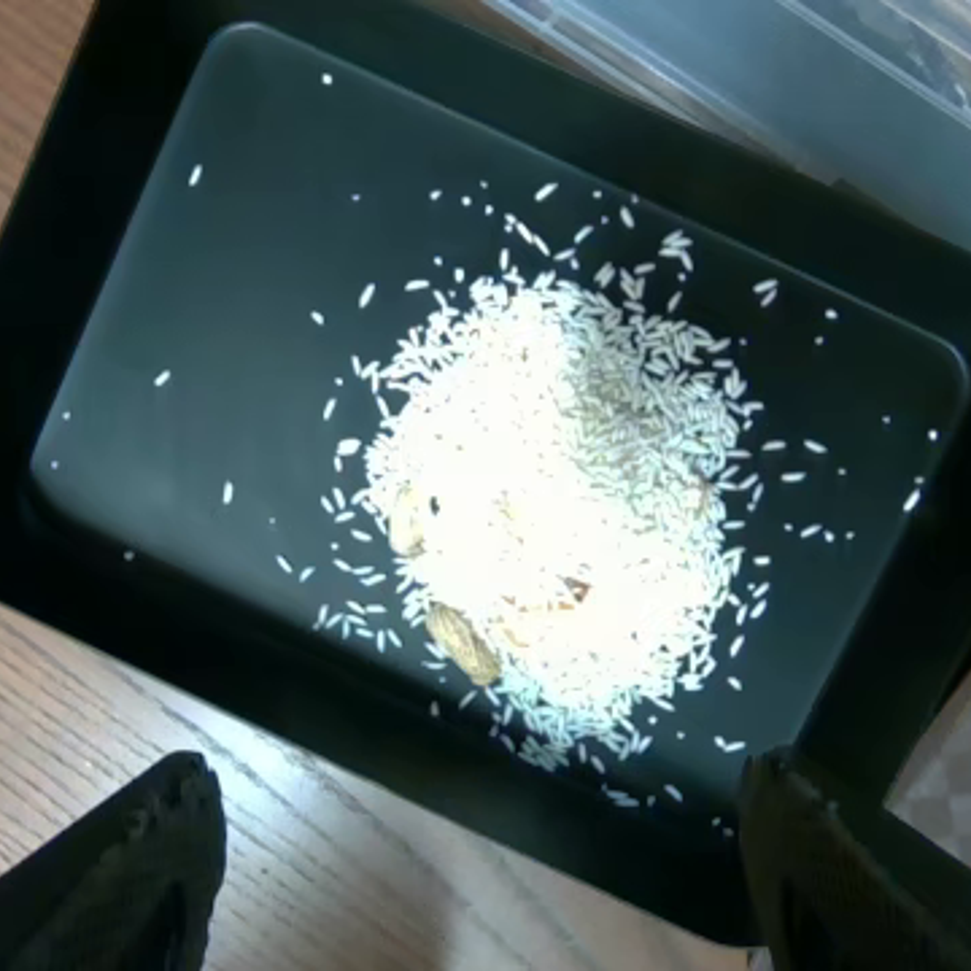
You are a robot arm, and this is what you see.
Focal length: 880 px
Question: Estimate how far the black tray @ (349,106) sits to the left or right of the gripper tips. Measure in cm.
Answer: left by 3.6

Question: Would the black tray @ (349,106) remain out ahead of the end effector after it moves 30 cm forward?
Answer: No.

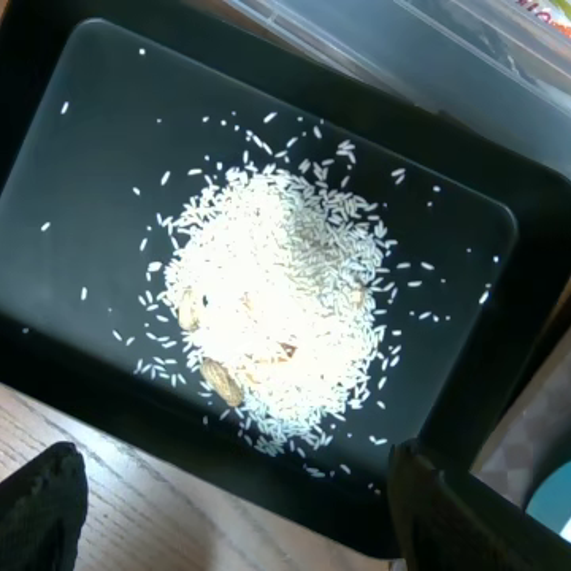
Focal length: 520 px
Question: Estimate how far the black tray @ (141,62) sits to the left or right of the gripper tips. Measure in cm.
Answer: left by 4.6

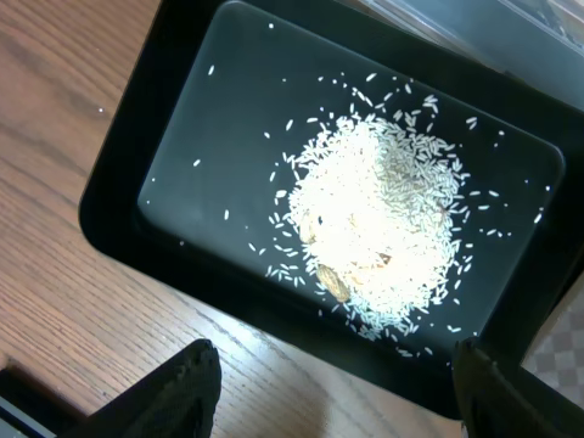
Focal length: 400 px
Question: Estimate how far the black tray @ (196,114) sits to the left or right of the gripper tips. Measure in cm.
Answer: left by 9.0

